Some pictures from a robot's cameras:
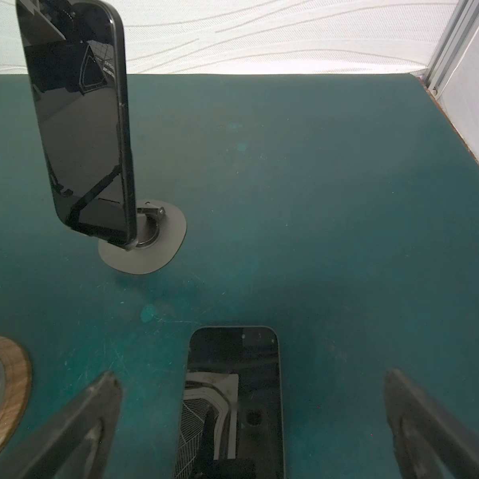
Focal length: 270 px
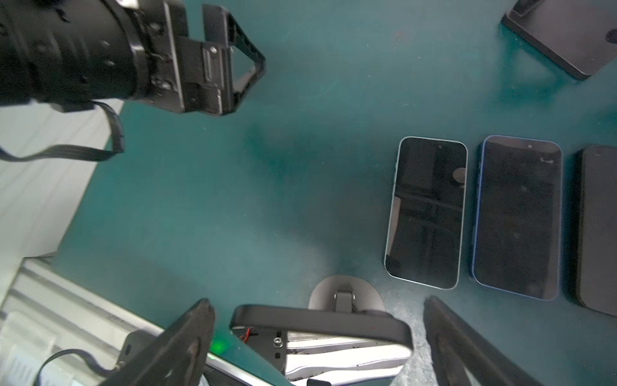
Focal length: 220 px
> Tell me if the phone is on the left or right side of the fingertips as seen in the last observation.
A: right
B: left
A
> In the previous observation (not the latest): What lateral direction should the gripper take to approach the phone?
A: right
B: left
B
